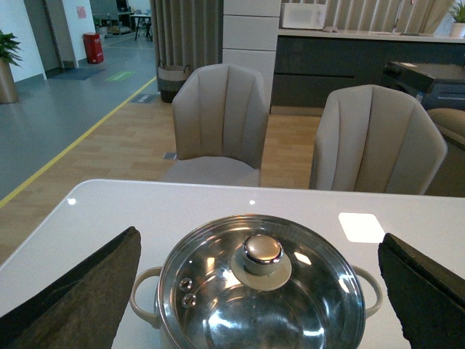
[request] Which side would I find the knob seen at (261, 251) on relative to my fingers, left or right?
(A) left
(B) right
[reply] (B)
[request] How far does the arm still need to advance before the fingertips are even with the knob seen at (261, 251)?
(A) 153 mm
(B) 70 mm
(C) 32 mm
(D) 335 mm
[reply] (A)
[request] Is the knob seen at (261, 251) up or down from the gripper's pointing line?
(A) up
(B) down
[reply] (B)
